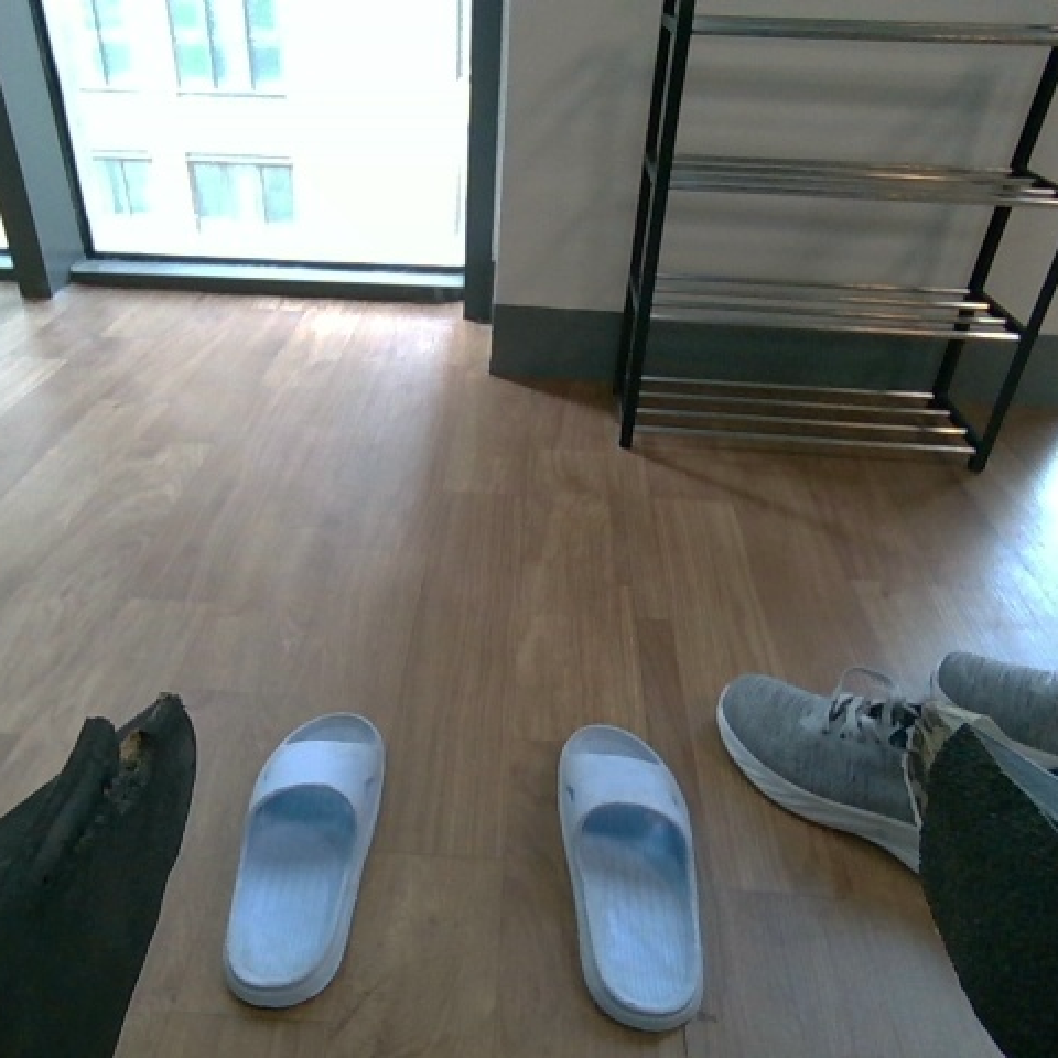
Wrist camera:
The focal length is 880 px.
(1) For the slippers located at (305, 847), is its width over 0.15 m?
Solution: No
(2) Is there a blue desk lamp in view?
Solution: No
